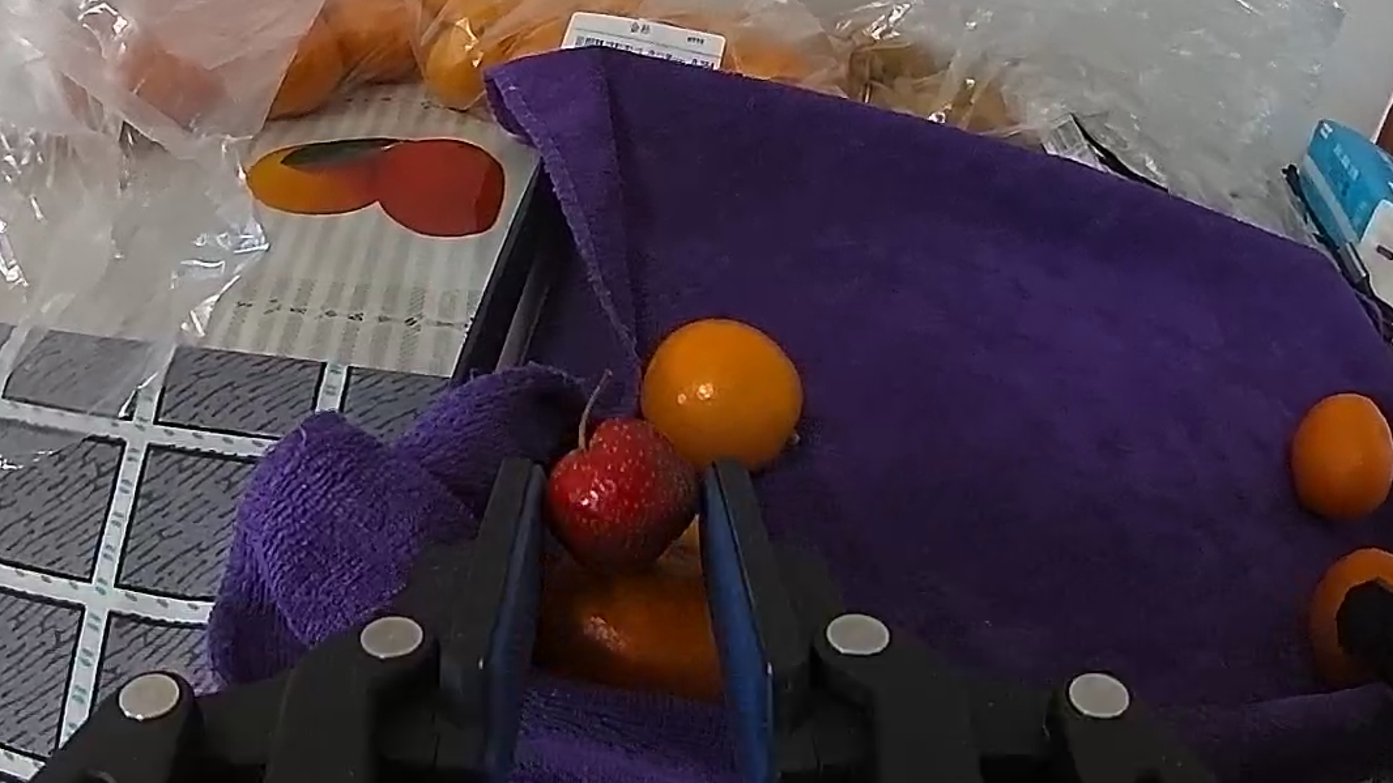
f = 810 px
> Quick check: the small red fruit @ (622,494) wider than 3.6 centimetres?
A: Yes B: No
B
